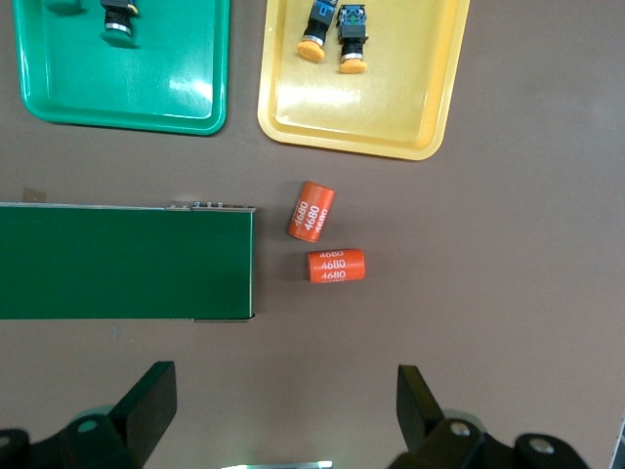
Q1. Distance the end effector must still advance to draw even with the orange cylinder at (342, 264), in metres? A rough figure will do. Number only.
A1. 0.39

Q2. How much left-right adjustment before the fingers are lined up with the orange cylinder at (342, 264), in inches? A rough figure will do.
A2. 2 to the right

